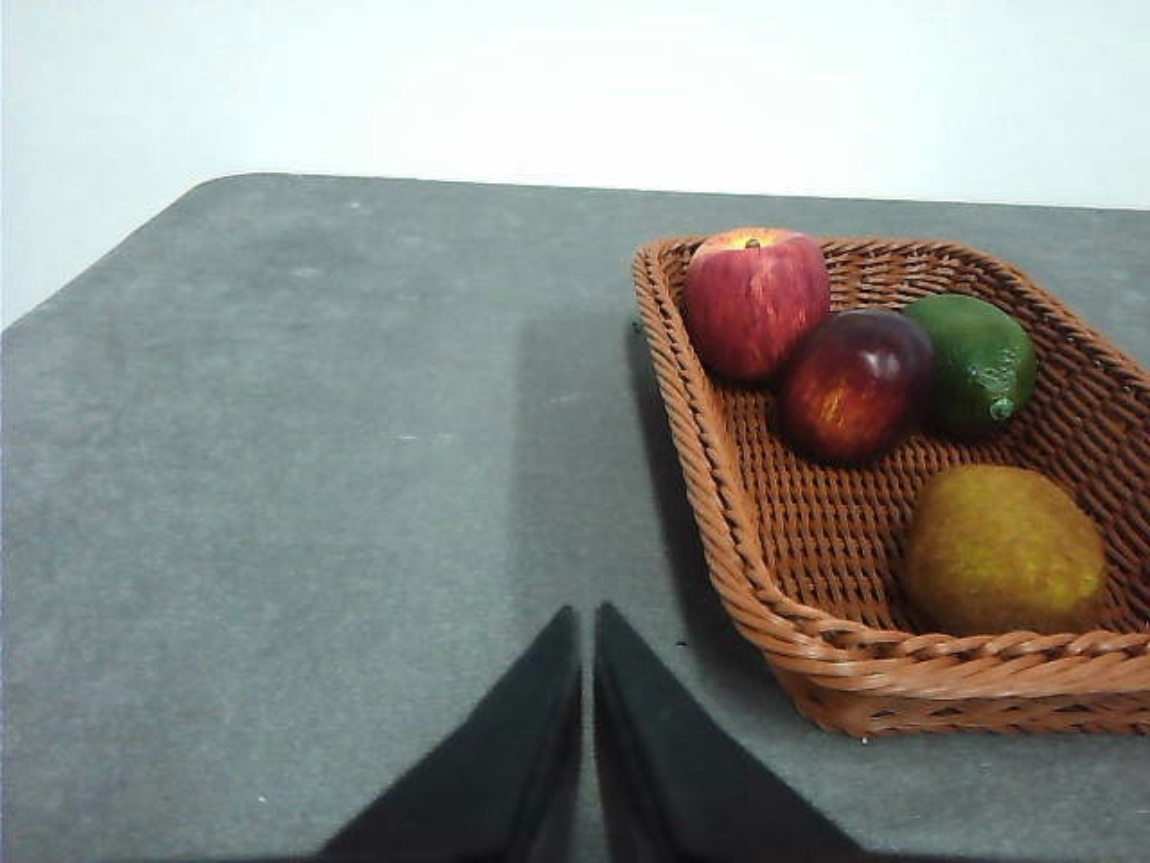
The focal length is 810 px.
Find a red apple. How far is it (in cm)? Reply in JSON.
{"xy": [757, 297], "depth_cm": 36.5}
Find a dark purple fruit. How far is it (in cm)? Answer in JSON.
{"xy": [852, 382], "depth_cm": 32.1}
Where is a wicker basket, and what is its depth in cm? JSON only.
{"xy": [757, 592], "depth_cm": 20.9}
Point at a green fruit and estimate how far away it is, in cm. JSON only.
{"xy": [971, 358], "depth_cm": 34.5}
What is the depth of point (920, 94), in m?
0.691
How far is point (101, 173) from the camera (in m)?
0.672
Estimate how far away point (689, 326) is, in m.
0.395
